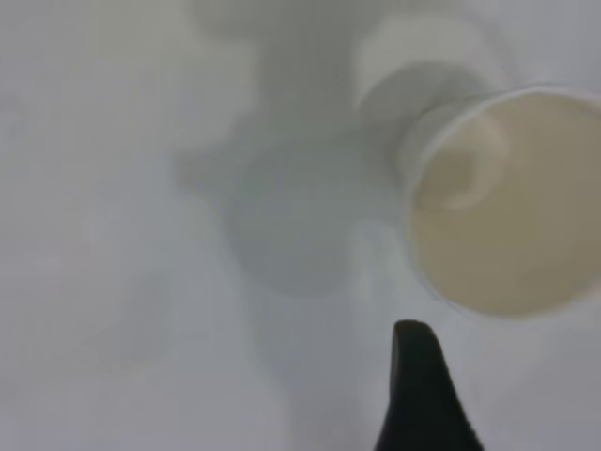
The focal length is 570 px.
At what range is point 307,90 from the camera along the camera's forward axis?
0.324m

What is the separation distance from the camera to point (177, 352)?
37.6cm

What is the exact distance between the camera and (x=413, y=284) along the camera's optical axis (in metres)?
0.363

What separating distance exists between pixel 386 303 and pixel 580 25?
19.2 cm

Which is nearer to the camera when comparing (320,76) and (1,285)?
(320,76)

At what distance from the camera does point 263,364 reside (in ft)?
1.245

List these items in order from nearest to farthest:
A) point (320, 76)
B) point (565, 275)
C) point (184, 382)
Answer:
point (565, 275) → point (320, 76) → point (184, 382)

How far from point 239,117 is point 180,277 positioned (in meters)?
0.107

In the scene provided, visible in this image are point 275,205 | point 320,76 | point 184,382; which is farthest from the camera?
point 184,382

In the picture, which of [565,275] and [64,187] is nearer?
[565,275]

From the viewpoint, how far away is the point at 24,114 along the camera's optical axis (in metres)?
0.327

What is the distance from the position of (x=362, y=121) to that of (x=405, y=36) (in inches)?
1.99

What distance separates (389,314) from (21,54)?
0.262 m

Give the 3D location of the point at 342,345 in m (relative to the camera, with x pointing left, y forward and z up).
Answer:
(-0.023, 0.376, -0.074)

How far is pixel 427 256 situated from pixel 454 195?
0.274 ft

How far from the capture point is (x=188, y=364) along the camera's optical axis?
0.379 meters

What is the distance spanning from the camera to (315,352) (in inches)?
14.85

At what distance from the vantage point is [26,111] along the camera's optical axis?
0.326m

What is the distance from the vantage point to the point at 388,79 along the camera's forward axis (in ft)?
1.057

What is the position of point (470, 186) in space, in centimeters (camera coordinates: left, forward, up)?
(-9.6, 33.7, 2.7)

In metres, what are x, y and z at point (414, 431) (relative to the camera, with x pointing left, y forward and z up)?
(-0.016, 0.084, -0.029)

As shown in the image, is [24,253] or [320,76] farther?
[24,253]

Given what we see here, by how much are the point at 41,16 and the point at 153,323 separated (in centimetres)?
18.9
